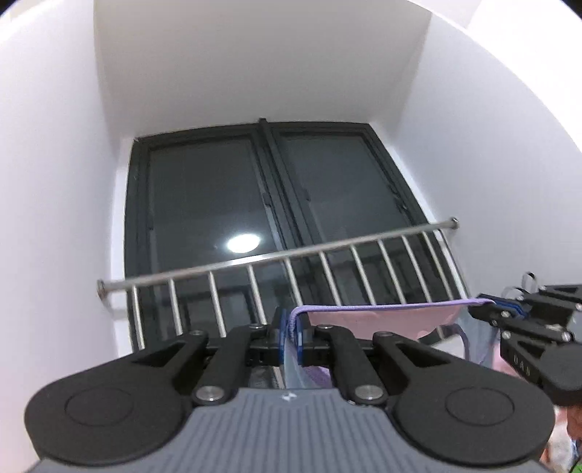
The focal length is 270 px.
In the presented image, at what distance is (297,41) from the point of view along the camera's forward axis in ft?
3.07

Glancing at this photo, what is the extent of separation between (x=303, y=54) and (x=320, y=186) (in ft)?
2.13

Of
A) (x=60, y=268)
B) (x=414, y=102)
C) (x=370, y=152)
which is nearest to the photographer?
(x=60, y=268)

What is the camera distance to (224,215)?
3.671 feet

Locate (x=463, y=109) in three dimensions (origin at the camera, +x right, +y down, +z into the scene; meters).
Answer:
(0.767, -0.607, 0.909)

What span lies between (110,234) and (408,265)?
124.4 cm

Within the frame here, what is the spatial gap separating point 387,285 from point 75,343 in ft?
3.55

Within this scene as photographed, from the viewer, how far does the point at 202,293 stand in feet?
2.99

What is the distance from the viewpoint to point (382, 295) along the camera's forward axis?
39.98 inches

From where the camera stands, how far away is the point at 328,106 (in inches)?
53.71

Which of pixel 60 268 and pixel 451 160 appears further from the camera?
pixel 451 160

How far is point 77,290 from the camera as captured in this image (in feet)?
1.89

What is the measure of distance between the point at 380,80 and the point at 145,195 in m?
1.33

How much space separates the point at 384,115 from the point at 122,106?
146.0 cm

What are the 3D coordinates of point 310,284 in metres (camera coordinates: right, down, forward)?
(0.076, 0.142, 1.031)

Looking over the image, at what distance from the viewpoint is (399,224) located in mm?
1270

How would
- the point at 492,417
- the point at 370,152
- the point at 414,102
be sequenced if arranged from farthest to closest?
the point at 370,152 → the point at 414,102 → the point at 492,417

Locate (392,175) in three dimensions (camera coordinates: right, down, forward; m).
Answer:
(0.563, -0.395, 1.391)

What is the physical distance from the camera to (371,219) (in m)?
1.25

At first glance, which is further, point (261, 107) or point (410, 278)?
point (261, 107)

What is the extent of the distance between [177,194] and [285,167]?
1.723 ft

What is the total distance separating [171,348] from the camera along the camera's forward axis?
0.08m
